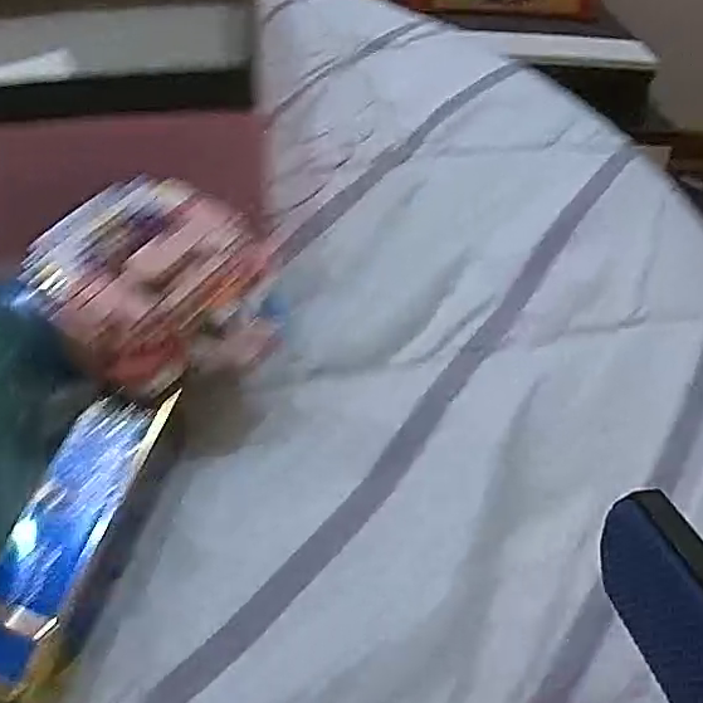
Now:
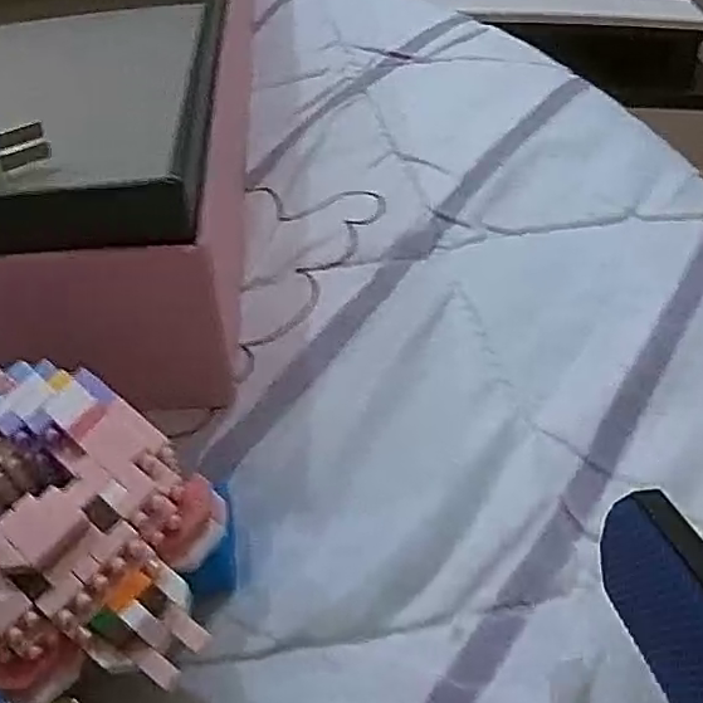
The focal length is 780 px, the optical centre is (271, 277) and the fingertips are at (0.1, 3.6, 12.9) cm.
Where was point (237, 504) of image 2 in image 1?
[282, 282]
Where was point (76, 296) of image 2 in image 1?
[151, 155]
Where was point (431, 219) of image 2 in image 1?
[409, 138]
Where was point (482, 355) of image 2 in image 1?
[446, 217]
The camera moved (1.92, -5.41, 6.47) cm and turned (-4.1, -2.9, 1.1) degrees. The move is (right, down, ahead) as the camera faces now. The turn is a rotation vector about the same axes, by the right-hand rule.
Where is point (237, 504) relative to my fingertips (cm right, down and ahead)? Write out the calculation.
In image 1: (282, 282)
Lens distortion: small
Without the rotation = (282, 282) rotated by (4.1, 2.9, -1.1) degrees = (321, 225)
Disparity in y = 225 - 504 = -279 px
Pixels from centre = 225 - 277 = -52 px
Depth = (focal length * move down - pixels from centre * move ahead) / disparity = (780 * (-5.41) - (-52) * 6.47) / (-279) = (-4219.8 - (-336.44)) / (-279) = -3883.36 / (-279) = 13.9 cm
Right of the camera: about -0.6 cm
Down from the camera: about 4.2 cm
From the fingertips = (right, down, depth) - fingertips = (-0.6, 4.2, 13.9) - (0.1, 3.6, 12.9) = (-0.7, 0.6, 1.0) cm
Would closing now pinch that exact spot? maybe
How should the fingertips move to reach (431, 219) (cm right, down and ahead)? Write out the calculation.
In image 1: (409, 138)
Lens distortion: small
Without the rotation = (409, 138) rotated by (4.1, 2.9, -1.1) degrees = (449, 75)
Disparity in y = 75 - 219 = -144 px
Pixels from centre = 75 - 277 = -202 px
Depth = (focal length * move down - pixels from centre * move ahead) / disparity = (780 * (-5.41) - (-202) * 6.47) / (-144) = (-4219.8 - (-1306.94)) / (-144) = -2912.86 / (-144) = 20.2 cm
Right of the camera = (x - centre x) * depth / focal length = (431 - 271) * 20.2 / 780 = 4.1 cm
Down from the camera = (y - centre y) * depth / focal length = (219 - 277) * 20.2 / 780 = -1.5 cm
From the fingertips = (right, down, depth) - fingertips = (4.1, -1.5, 20.2) - (0.1, 3.6, 12.9) = (4.0, -5.1, 7.3) cm
Would closing now pinch that exact spot? no
